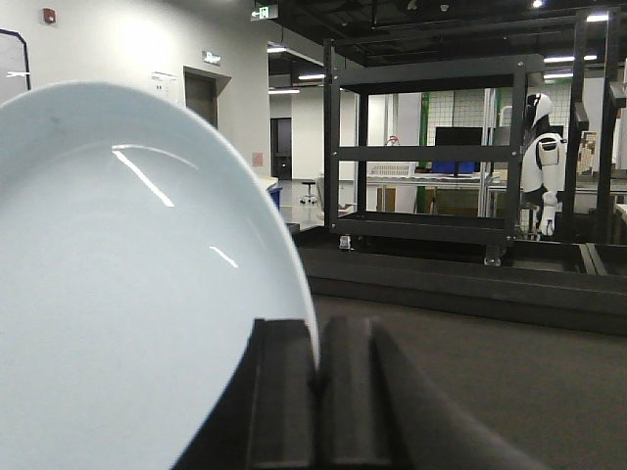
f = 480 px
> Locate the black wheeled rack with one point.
x=431, y=158
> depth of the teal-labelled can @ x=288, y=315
teal-labelled can not visible
